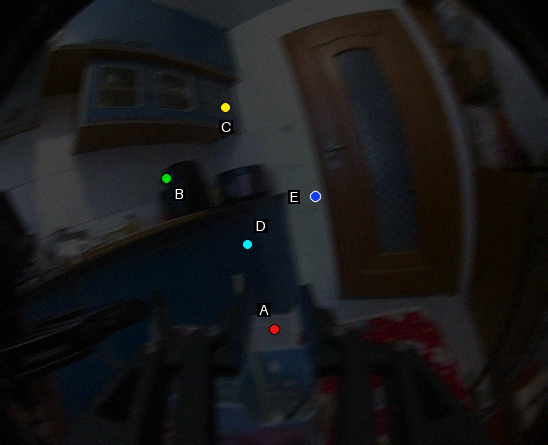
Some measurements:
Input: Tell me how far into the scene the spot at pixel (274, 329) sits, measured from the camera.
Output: 31.3 centimeters
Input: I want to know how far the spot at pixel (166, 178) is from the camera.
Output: 93.2 centimeters
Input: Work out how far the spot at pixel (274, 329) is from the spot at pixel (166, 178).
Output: 93.7 centimeters
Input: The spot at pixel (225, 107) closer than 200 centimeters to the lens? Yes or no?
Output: yes
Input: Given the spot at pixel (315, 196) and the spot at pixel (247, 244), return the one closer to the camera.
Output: the spot at pixel (247, 244)
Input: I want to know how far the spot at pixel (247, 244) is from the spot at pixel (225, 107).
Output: 98.3 centimeters
